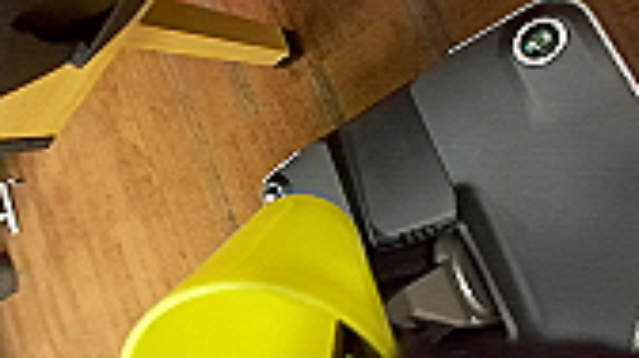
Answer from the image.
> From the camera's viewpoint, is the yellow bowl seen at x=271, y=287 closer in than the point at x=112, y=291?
Yes.
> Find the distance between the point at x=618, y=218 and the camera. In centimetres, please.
40.2 centimetres.
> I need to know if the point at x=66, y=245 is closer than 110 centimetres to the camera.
No.
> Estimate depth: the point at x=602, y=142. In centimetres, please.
40.2 centimetres.
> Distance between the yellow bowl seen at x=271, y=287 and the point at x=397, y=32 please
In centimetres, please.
82.8 centimetres.
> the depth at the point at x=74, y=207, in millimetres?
2467 millimetres.
